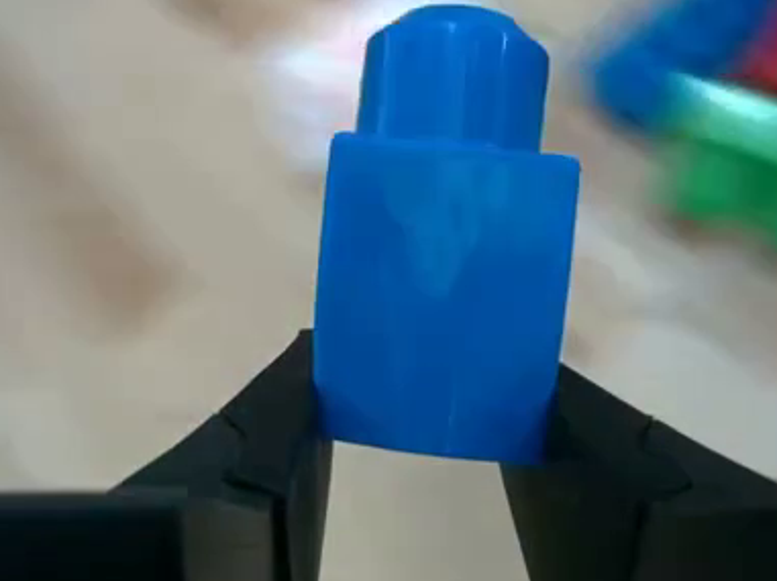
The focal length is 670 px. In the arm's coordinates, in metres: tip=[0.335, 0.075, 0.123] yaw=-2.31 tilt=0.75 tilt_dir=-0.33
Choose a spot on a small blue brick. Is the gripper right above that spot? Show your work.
Small blue brick: pixel (451, 255)
Spot straight below the gripper: (415, 360)
Error right in the image: about 0.012 m
Error up in the image: about 0.009 m
Image right, in the arm's axes = (cos(yaw), sin(yaw)) = (cos(-2.31), sin(-2.31)) = (-0.674, -0.739)
Image up, in the arm's axes = (-sin(yaw), cos(yaw)) = (0.739, -0.674)
Move = error right * image right + error up * image up = 0.012 * (-0.674, -0.739) + 0.009 * (0.739, -0.674) = (-0.001, -0.015) m
Target = tip + move = (0.335, 0.075) + (-0.001, -0.015) = (0.334, 0.060) m
Distance to move = sqrt((-0.001)^2 + (-0.015)^2) = 0.015 m
Lined up (within 0.02 m)? 0.015 < 0.02, so yes
